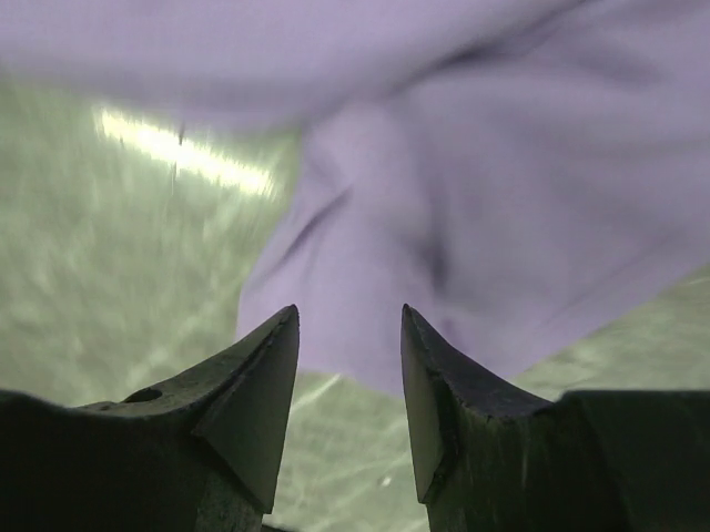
1. How far left or right should I steer the arm to line up with the purple cloth at pixel (511, 187)?
Options: 7.6 cm right | 7.6 cm left
7.6 cm right
2. How far is the purple cloth at pixel (511, 187) in front of your fingers, counting only the direction they point?
Options: 1.8 cm | 8.1 cm | 3.0 cm | 4.9 cm
8.1 cm
